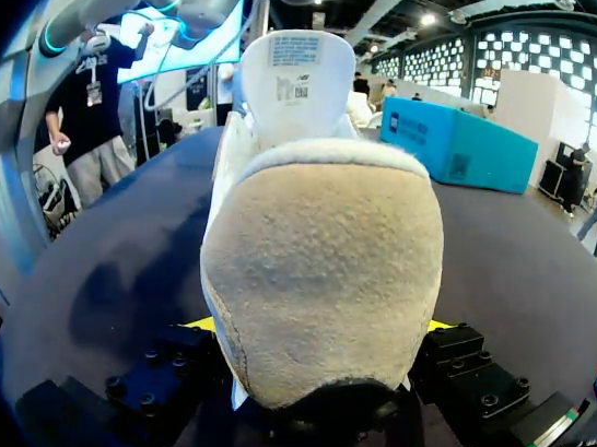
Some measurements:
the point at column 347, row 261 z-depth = 5.2 centimeters
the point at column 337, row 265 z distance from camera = 5.3 centimeters
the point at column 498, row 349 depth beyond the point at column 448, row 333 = 3.0 centimeters
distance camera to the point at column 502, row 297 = 13.8 centimeters
